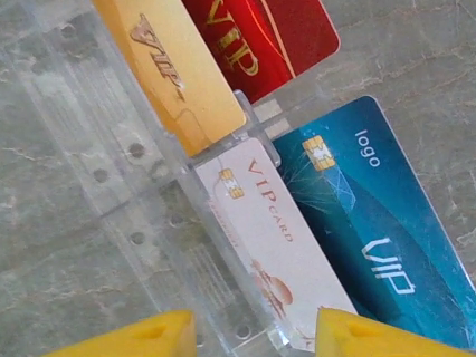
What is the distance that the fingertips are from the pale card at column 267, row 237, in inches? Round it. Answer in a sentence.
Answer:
It measures 3 in.
